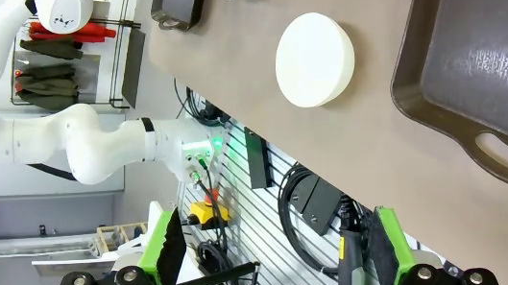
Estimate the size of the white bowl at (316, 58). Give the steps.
Physical size ≈ 10.9 cm
Opposite edges: (314, 12), (314, 106)
Size in the image = 106 - 12 = 94 px
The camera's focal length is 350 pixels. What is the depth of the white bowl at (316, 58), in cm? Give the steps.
Distance = focal length * physical size / size in the image = 350 * 10.9 / 94 = 40.6 cm
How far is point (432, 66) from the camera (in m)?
0.327
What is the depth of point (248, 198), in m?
0.833
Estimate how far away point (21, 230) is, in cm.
269.3
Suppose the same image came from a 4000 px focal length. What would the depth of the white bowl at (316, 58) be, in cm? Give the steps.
Distance = focal length * physical size / size in the image = 4000 * 10.9 / 94 = 463.8 cm
